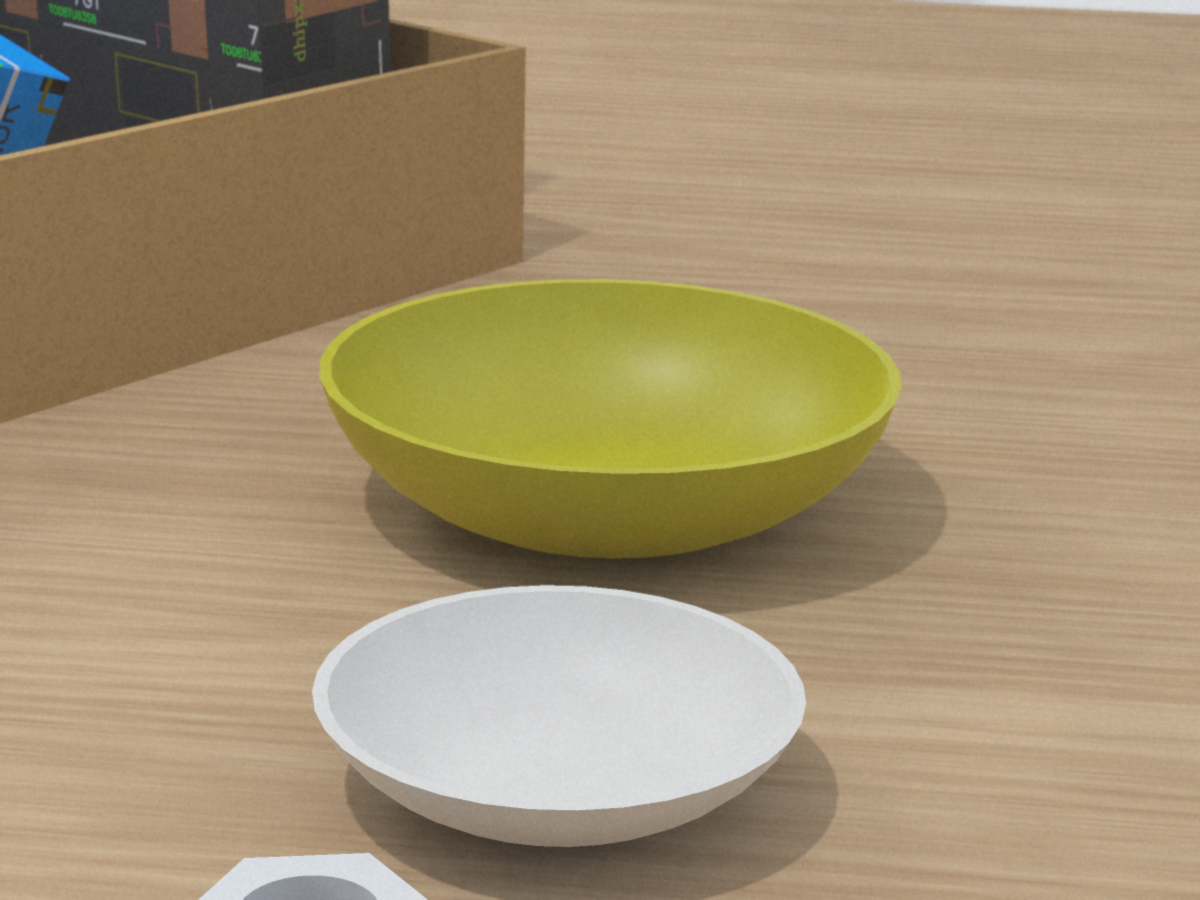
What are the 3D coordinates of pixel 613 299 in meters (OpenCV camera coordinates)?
(0.004, -0.043, 0.701)

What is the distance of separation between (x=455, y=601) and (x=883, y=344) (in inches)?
10.89

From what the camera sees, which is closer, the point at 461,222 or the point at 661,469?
the point at 661,469

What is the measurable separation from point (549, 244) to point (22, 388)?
0.768 feet

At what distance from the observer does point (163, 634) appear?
0.570m

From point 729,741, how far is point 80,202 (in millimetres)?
286

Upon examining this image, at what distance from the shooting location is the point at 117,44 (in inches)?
32.57

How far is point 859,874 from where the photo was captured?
1.569ft

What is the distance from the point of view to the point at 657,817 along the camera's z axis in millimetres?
462

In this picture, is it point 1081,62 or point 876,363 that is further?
point 1081,62

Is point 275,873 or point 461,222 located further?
point 461,222

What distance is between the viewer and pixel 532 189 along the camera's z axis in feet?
3.084

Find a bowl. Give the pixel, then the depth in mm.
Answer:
(558,711), 530 mm

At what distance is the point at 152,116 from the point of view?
827 millimetres

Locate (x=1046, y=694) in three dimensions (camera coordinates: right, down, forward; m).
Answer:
(0.100, 0.055, 0.552)

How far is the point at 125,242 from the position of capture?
712mm

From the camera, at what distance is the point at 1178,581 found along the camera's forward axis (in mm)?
612

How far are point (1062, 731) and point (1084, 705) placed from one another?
0.048 feet
